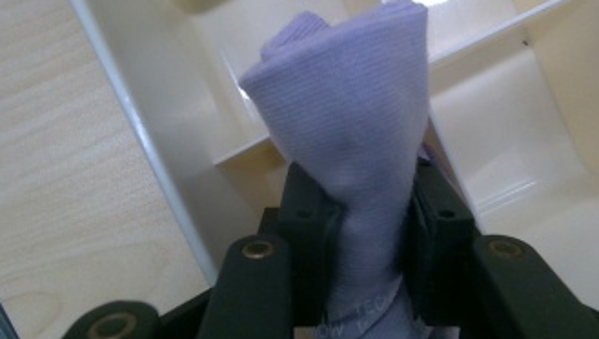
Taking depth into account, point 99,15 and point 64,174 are 102 millimeters apart.
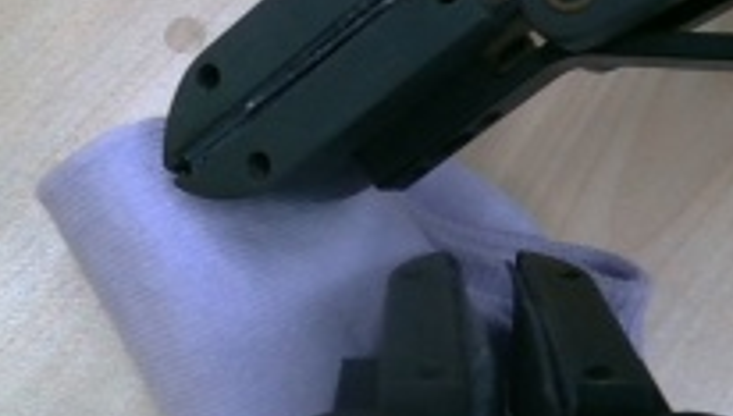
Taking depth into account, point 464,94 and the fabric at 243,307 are 34 millimeters apart.
